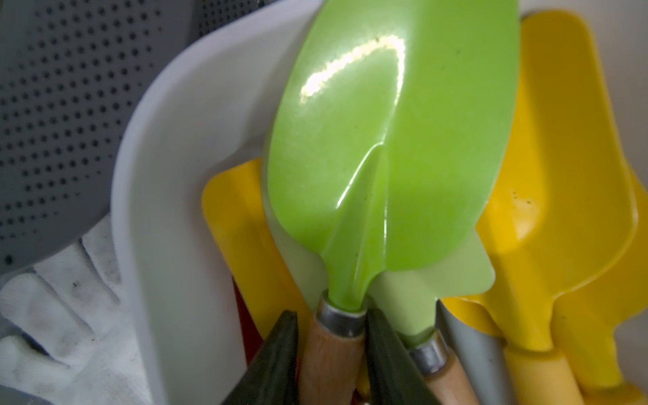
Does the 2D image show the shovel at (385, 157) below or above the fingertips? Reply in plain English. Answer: The shovel at (385, 157) appears above the fingertips in the 2D image.
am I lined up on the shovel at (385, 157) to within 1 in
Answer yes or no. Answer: No.
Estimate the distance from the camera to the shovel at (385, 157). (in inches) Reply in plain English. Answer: Judging by eye, the shovel at (385, 157) is 2.7 in from the camera.
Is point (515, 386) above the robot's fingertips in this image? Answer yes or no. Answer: No.
